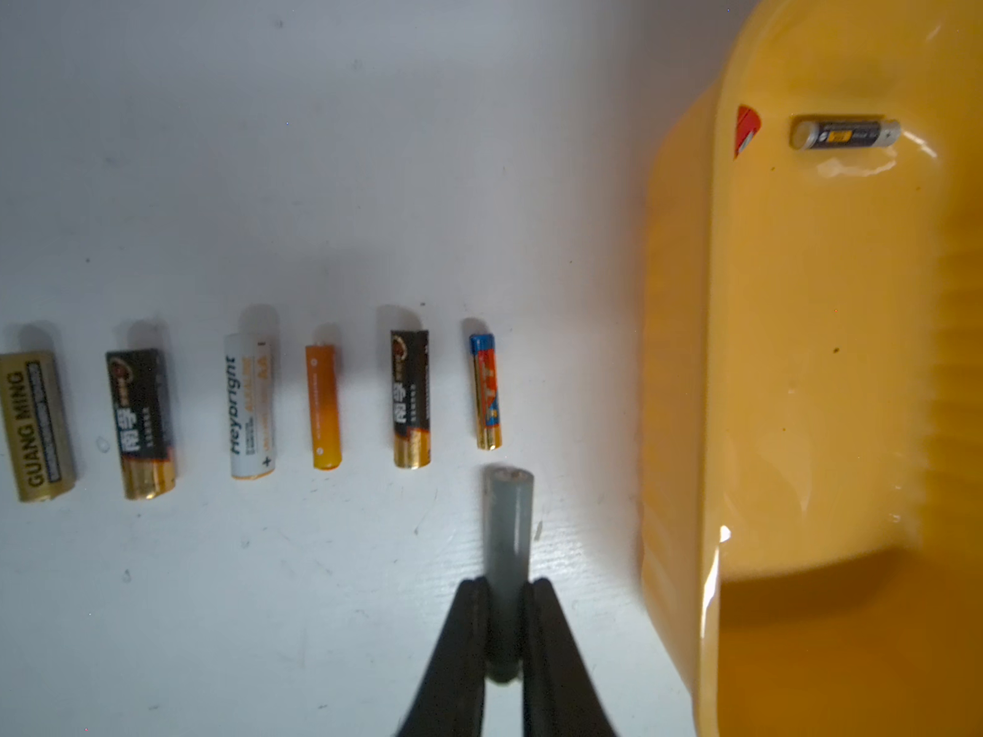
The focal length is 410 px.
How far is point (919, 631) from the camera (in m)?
0.185
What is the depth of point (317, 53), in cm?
14.9
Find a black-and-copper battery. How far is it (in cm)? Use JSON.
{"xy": [134, 366], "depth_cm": 13.9}
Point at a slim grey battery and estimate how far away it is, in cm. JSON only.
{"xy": [507, 482], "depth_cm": 8.9}
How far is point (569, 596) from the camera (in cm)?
18.0
